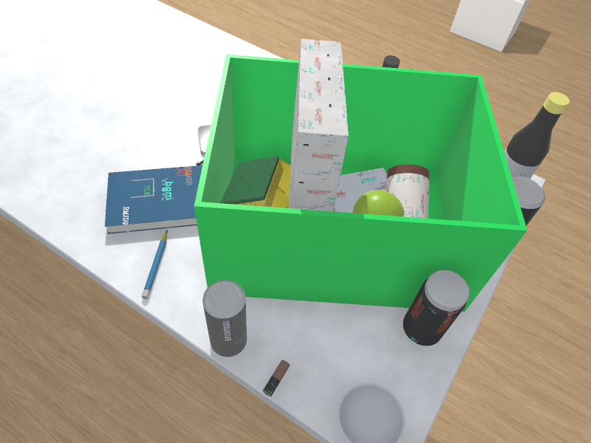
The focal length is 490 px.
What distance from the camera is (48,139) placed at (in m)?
0.924

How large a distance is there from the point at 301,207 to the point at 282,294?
17.1 centimetres

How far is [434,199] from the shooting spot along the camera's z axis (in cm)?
89.5

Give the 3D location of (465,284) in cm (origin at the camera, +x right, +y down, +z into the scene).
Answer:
(22.4, 8.3, 64.5)

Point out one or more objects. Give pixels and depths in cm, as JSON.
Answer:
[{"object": "pen", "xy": [154, 267], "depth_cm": 76.5}, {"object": "book", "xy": [151, 198], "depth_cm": 83.0}, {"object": "box", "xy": [318, 127], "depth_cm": 55.6}, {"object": "jar", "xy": [436, 307], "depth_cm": 64.0}]

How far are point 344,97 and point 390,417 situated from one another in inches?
16.66

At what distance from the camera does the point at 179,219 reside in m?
0.812

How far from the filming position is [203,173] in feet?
2.001

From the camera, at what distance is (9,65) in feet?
3.429

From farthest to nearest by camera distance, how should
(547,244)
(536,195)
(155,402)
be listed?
(547,244) > (155,402) > (536,195)

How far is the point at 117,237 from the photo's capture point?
2.643 feet

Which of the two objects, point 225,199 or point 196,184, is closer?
point 225,199

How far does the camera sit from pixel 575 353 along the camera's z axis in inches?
58.09

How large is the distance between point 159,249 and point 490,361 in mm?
1093

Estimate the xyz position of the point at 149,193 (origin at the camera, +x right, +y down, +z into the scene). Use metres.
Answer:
(-0.249, -0.049, 0.837)

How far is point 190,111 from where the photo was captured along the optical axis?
0.997 meters

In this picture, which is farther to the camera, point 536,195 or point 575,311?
point 575,311

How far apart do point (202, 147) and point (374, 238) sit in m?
0.448
